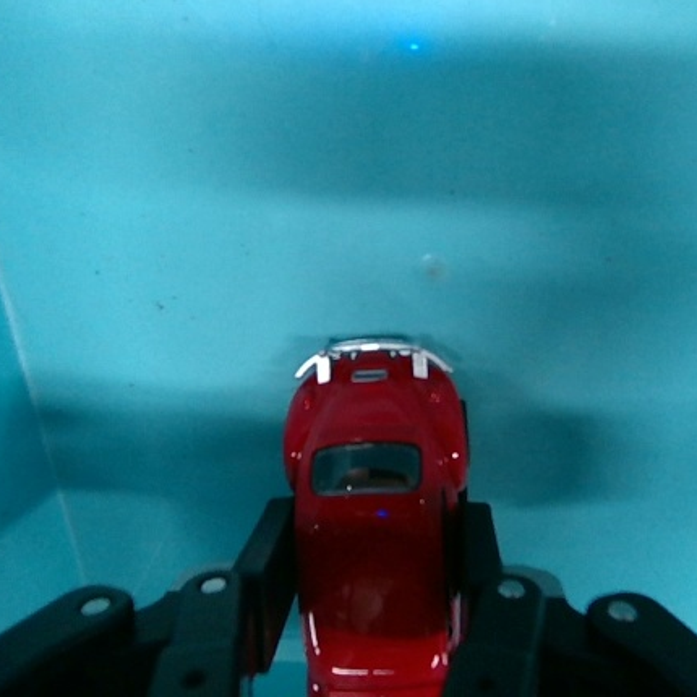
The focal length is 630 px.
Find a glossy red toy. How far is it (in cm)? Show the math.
Pixel: (375, 441)
Endpoints: (295, 517), (457, 517)
Apparent span = 457 - 295 = 162 px
Real span ≈ 3.8 cm
Depth = focal length * real span / apparent span = 630 * 3.8 / 162 = 14.8 cm
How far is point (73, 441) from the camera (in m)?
0.183
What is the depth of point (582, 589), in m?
0.205
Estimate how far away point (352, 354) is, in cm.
16.4
